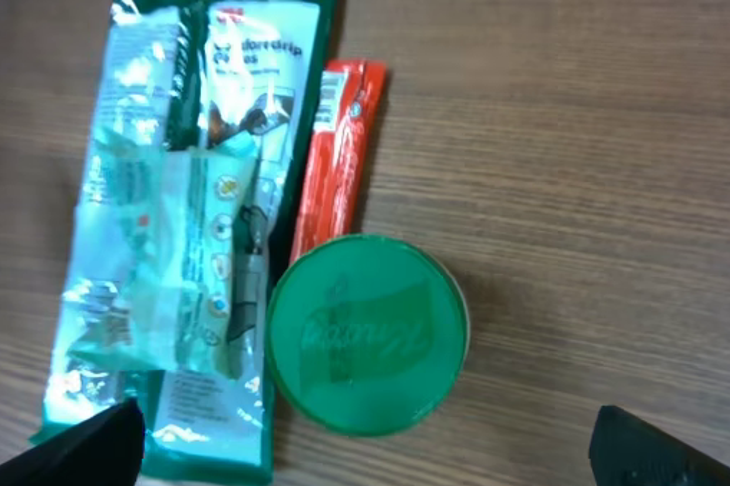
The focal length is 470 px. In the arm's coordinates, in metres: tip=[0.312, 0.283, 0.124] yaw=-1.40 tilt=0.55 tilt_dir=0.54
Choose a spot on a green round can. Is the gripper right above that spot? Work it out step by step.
Green round can: pixel (366, 314)
Where the gripper would land: (402, 381)
Offset right in the picture ≈ -0.012 m
Offset up in the picture ≈ 0.020 m
Picture right, in the arm's axes = (cos(yaw), sin(yaw)) = (cos(-1.40), sin(-1.40)) = (0.170, -0.985)
Picture up, in the arm's axes = (-sin(yaw), cos(yaw)) = (0.985, 0.170)
Move = offset right × picture right + offset up × picture up = -0.012 × (0.170, -0.985) + 0.020 × (0.985, 0.170) = (0.018, 0.015) m
Goal = tip + move = (0.312, 0.283) + (0.018, 0.015) = (0.330, 0.298) m
Distance to move = √(0.018² + 0.015²) = 0.023 m
Lined up (within 0.02 m)? 0.023 ≥ 0.02, so no
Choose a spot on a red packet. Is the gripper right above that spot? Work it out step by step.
Red packet: pixel (353, 78)
Where the gripper would land: (402, 381)
Offset right in the picture ≈ -0.036 m
Offset up in the picture ≈ 0.136 m
Picture right, in the arm's axes = (cos(yaw), sin(yaw)) = (cos(-1.40), sin(-1.40)) = (0.170, -0.985)
Picture up, in the arm's axes = (-sin(yaw), cos(yaw)) = (0.985, 0.170)
Move = offset right × picture right + offset up × picture up = -0.036 × (0.170, -0.985) + 0.136 × (0.985, 0.170) = (0.128, 0.059) m
Goal = tip + move = (0.312, 0.283) + (0.128, 0.059) = (0.440, 0.342) m
Distance to move = √(0.128² + 0.059²) = 0.141 m
Lined up (within 0.02 m)? 0.141 ≥ 0.02, so no
